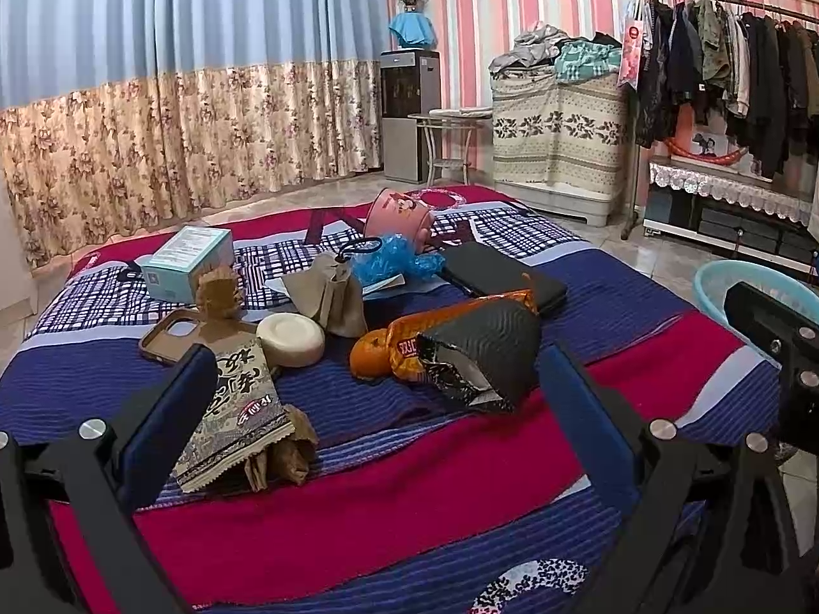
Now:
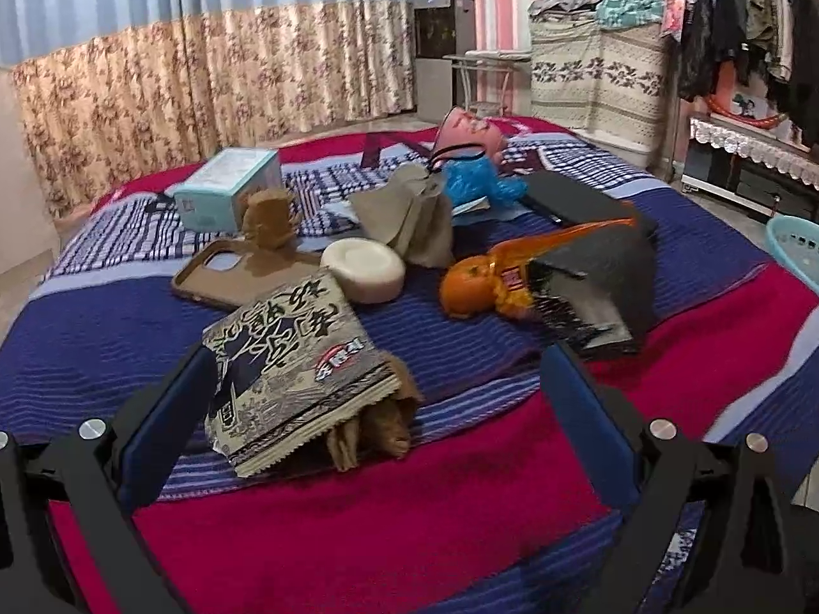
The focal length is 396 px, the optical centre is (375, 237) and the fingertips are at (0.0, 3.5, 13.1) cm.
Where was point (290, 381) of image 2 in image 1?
[221, 424]
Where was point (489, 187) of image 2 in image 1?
[406, 264]
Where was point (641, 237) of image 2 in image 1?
[531, 308]
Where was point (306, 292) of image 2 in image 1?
[239, 358]
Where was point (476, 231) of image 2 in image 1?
[394, 303]
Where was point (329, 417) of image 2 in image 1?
[245, 450]
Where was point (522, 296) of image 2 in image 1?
[415, 362]
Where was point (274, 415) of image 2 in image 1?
[208, 448]
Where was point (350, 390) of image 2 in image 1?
[259, 431]
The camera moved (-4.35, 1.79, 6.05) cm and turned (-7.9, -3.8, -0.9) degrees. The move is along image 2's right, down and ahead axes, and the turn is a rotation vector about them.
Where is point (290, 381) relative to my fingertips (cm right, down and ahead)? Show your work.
Match in image 1: (221, 424)
Lens distortion: too large to triangulate
Depth by eye ≈ 17.2 cm
Right of the camera ≈ -3.9 cm
Down from the camera ≈ 6.7 cm
From the fingertips = (right, down, depth) - fingertips = (-3.9, 6.7, 17.2) - (0.0, 3.5, 13.1) = (-3.9, 3.2, 4.1) cm
Between the fingers? no
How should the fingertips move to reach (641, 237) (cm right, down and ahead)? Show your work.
Match in image 1: (531, 308)
Lens distortion: too large to triangulate
Depth by eye ≈ 21.5 cm
Right of the camera ≈ 17.3 cm
Down from the camera ≈ 0.0 cm
From the fingertips = (right, down, depth) - fingertips = (17.3, 0.0, 21.5) - (0.0, 3.5, 13.1) = (17.3, -3.5, 8.4) cm
Between the fingers? no
